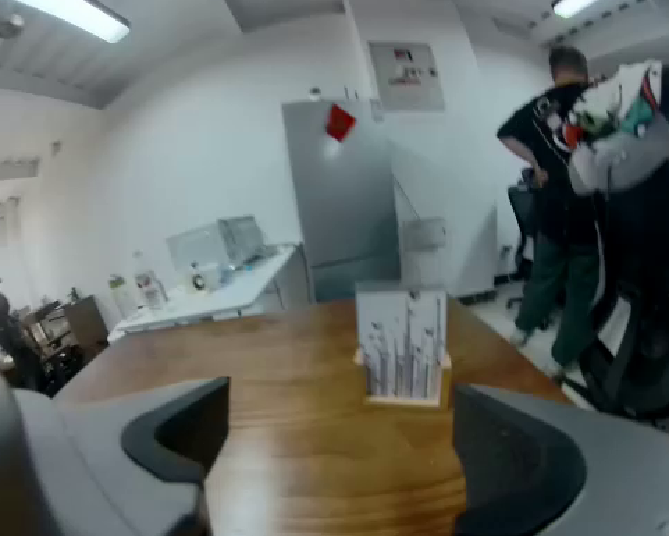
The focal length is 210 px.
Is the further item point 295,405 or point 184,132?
point 184,132

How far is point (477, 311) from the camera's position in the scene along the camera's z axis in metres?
1.611

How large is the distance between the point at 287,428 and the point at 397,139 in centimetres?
174.2

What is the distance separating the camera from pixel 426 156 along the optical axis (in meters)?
1.447

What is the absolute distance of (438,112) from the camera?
4.452ft

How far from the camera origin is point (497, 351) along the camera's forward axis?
327 millimetres

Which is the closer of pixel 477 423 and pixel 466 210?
pixel 477 423

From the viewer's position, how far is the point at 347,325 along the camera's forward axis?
50.3 cm

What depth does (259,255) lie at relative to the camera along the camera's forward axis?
122.6 cm

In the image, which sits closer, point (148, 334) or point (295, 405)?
point (295, 405)

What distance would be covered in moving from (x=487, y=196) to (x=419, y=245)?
76.7 centimetres

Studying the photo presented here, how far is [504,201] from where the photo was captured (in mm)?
1548

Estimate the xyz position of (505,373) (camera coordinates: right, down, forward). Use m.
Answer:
(0.295, 0.175, 0.274)

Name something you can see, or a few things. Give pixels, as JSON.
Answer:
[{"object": "card holder", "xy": [405, 345]}]

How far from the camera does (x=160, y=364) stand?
0.407 meters

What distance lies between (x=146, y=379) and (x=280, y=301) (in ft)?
3.495

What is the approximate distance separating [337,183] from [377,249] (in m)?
0.421

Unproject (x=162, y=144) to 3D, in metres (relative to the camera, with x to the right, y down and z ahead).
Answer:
(-1.468, -1.096, 1.380)
